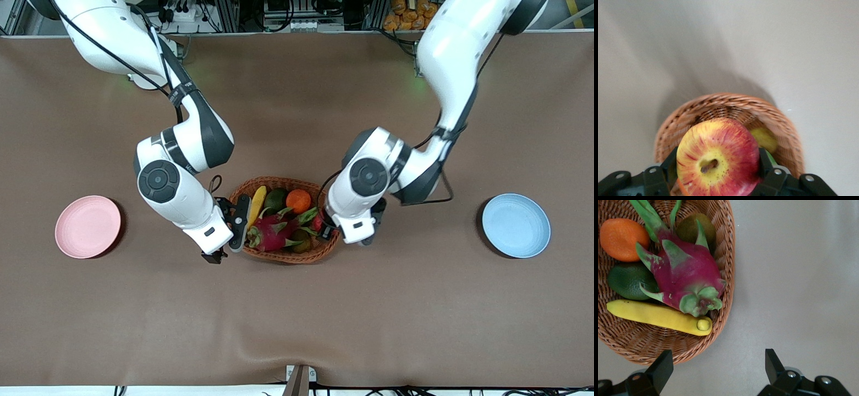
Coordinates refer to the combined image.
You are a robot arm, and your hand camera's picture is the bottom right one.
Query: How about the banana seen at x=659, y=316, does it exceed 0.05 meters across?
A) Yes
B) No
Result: B
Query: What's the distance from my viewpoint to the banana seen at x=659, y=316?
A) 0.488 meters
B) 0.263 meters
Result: B
